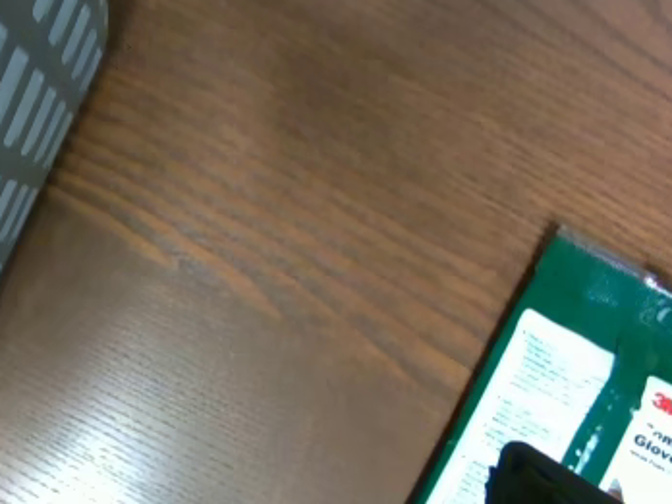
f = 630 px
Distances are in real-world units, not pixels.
point-to-point distance the spot at (418, 447)–the spot at (476, 474):
3.0 cm
measured depth of the spot at (476, 474):
32.7 cm
the spot at (35, 56) camera range:
18.1 cm
direct distance the spot at (31, 454)–the spot at (35, 56):
21.2 cm
range to the spot at (418, 447):
33.3 cm
distance from the spot at (194, 479) to the spot at (412, 437):
11.4 cm
the spot at (412, 437) z distance from camera:
33.3 cm
